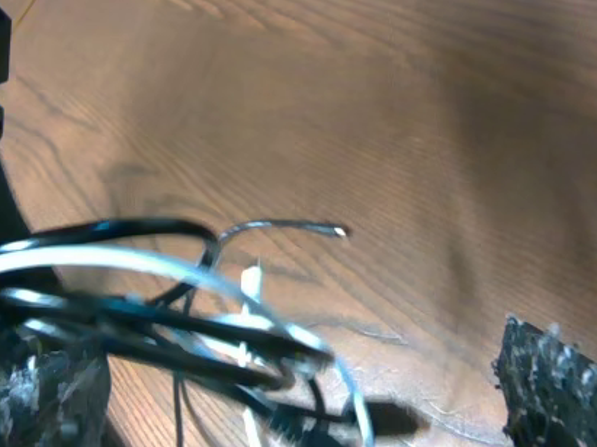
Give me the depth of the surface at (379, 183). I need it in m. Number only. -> 0.347
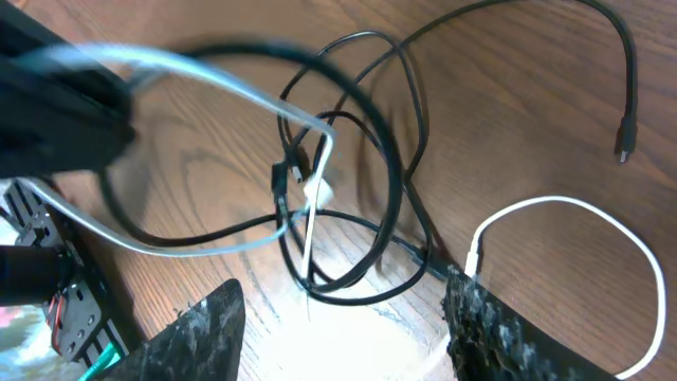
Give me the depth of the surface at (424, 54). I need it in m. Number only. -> 0.296
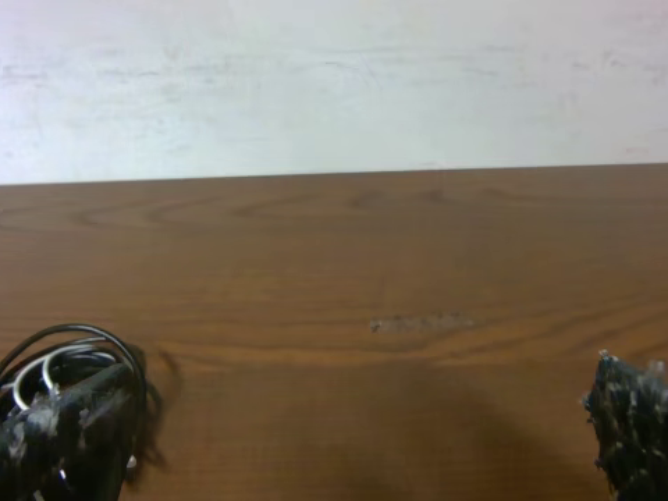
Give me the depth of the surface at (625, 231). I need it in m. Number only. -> 0.443
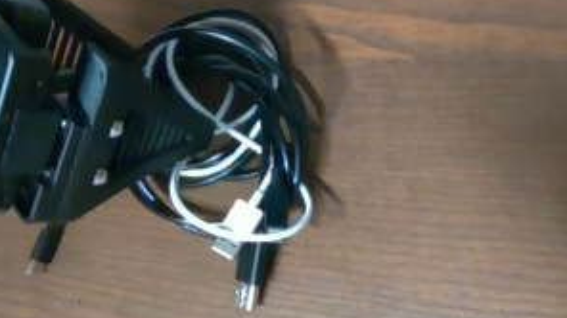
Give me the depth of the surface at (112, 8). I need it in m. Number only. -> 0.387
